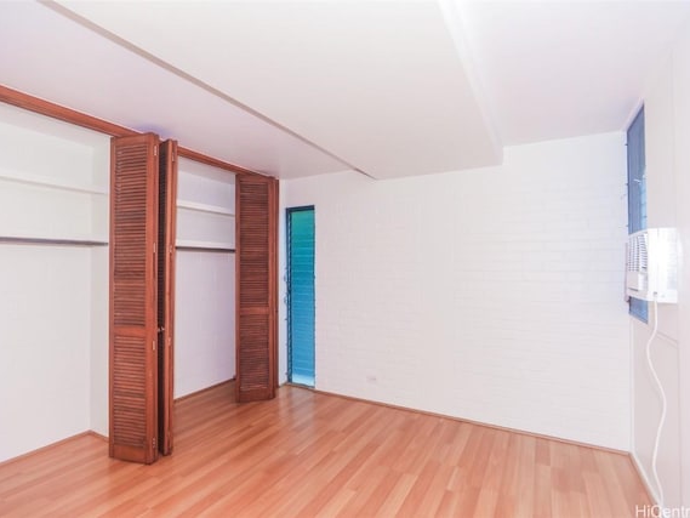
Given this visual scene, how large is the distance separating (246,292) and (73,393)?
66.1 inches

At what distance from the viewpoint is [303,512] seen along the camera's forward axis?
2.18 m

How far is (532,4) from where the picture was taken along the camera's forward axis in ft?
5.00

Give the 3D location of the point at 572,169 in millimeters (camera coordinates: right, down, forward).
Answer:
(1889, -743, 3041)

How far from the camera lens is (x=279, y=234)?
4496 millimetres

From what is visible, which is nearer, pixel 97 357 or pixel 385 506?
pixel 385 506

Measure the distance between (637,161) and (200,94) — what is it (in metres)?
3.00

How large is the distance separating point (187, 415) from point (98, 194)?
217 centimetres

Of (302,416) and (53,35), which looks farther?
(302,416)

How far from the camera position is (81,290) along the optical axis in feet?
10.2

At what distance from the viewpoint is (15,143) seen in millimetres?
2698

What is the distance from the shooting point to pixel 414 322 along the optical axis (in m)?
3.72

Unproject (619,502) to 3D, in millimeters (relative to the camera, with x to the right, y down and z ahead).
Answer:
(1663, 1479, 2226)

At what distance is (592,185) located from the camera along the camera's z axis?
2966 millimetres

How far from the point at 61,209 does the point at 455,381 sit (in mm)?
3707

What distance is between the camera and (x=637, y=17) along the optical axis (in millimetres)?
1610

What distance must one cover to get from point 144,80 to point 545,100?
97.7 inches

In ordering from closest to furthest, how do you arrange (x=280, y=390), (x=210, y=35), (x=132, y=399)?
(x=210, y=35), (x=132, y=399), (x=280, y=390)

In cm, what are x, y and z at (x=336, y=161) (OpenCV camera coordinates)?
(-9, -100, 381)

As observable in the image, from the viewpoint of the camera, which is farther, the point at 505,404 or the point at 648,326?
the point at 505,404

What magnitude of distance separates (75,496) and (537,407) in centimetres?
344

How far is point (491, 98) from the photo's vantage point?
2.41m

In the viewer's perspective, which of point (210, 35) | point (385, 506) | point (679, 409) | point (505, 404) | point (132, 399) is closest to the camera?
point (210, 35)
